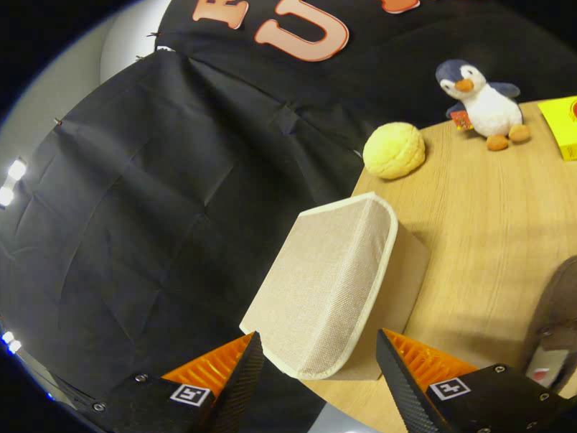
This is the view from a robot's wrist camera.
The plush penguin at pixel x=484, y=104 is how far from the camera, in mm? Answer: 276
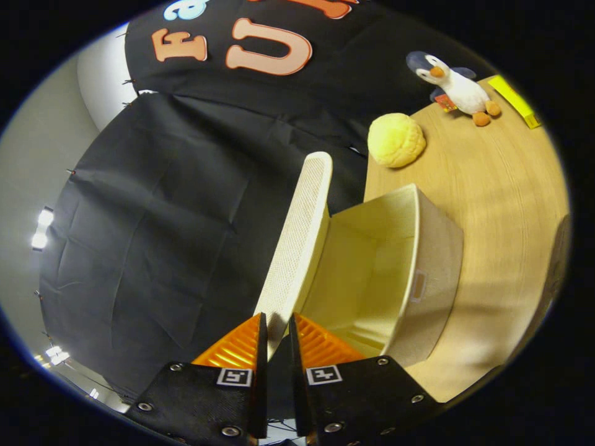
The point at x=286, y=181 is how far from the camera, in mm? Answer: 1021
